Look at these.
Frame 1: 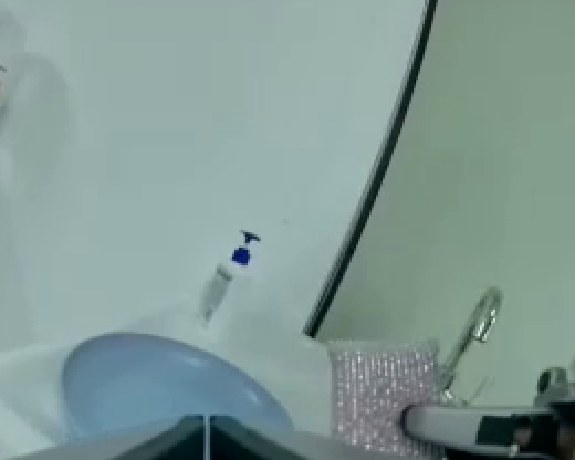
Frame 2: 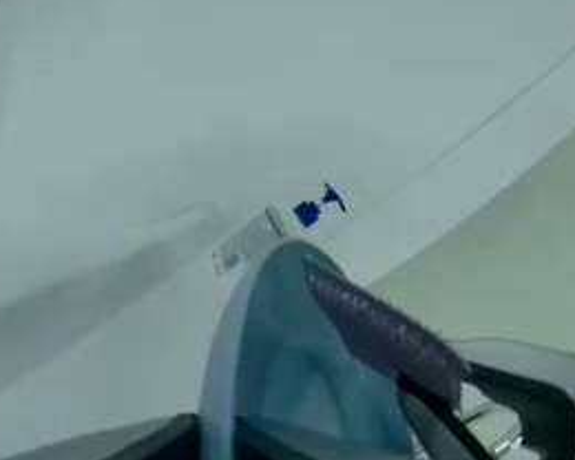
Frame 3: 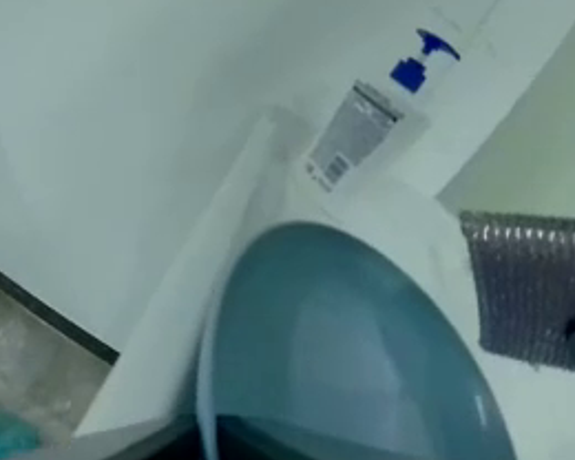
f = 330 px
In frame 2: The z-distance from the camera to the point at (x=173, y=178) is 52.7 centimeters.
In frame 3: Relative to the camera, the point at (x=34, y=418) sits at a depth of 57.2 centimeters.
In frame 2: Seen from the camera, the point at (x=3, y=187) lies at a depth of 56.1 centimeters.
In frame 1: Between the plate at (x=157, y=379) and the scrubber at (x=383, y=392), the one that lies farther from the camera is the plate.
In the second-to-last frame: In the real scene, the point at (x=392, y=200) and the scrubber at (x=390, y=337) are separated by 38.8 centimeters, point to point.
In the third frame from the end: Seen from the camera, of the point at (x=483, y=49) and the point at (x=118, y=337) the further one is the point at (x=483, y=49).
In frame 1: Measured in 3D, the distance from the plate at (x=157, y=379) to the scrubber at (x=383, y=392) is 24.9 centimeters.
